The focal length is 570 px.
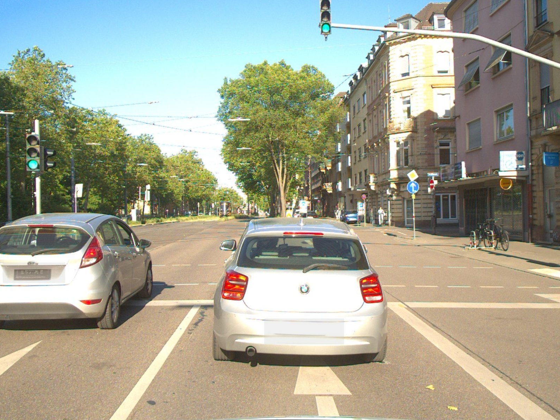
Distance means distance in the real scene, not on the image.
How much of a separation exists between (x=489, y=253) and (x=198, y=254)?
392 inches

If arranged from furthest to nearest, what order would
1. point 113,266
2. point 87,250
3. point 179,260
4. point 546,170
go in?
point 546,170
point 179,260
point 113,266
point 87,250

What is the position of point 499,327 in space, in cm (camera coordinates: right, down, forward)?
(295, 150, 757)

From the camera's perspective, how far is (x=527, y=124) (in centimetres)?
2435

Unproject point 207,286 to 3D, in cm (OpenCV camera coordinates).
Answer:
(-142, 143, 1112)

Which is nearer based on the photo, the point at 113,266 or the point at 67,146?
the point at 113,266

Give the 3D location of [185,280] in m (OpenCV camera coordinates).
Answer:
(-2.03, 1.44, 12.15)

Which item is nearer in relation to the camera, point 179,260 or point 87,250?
point 87,250

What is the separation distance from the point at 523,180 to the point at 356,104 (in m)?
45.8

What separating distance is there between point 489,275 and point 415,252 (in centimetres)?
722

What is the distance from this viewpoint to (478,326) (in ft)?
25.0

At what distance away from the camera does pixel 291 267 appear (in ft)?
16.7

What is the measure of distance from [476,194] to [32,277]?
28026 mm

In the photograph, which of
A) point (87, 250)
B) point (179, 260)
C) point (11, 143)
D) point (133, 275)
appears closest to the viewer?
point (87, 250)

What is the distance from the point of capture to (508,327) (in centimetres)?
754

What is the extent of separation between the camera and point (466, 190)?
32.6m

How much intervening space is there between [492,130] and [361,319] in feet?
85.1

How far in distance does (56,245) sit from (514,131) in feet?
75.4

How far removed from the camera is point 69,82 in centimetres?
5886

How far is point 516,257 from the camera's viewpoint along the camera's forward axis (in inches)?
697

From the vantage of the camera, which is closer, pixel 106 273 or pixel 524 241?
pixel 106 273

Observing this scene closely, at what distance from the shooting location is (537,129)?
23648 mm

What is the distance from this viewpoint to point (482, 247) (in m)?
21.6
